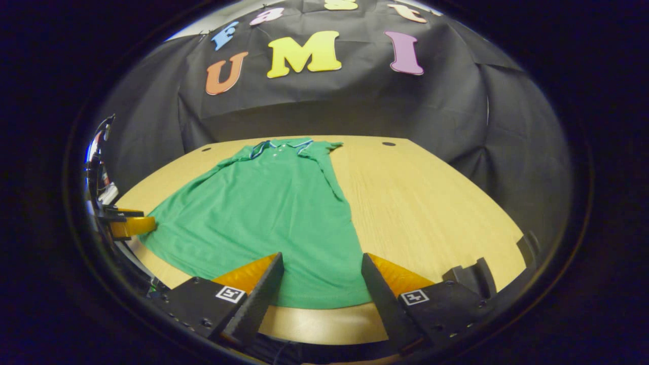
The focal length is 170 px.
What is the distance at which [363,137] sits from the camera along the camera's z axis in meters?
0.632

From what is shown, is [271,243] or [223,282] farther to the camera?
[271,243]

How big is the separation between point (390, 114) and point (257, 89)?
2.036 ft

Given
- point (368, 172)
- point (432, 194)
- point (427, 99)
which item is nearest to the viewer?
point (432, 194)

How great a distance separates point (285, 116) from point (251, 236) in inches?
25.11

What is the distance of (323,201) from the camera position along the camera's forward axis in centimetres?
26.4

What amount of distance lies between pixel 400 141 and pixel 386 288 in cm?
64.7

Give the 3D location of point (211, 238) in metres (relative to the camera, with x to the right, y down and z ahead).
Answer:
(-0.169, 0.086, 0.182)

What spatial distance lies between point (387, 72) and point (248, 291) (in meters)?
0.784

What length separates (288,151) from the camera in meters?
0.490

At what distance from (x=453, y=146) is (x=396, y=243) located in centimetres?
69.2

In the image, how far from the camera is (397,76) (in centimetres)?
46.6

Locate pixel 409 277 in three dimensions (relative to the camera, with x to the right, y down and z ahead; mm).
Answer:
(60, 74, 88)

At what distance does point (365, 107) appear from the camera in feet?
1.926

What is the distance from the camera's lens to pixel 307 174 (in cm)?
34.8

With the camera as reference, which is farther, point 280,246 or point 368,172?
point 368,172

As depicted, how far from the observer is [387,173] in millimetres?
342

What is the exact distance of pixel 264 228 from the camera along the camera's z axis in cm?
21.0

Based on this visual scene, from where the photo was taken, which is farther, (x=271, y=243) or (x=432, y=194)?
(x=432, y=194)

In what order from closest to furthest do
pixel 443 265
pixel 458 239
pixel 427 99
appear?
pixel 443 265 → pixel 458 239 → pixel 427 99

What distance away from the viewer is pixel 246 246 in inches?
7.13

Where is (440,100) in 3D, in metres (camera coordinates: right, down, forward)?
(0.501, -0.433, 0.472)

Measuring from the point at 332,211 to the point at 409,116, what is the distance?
61.8 cm
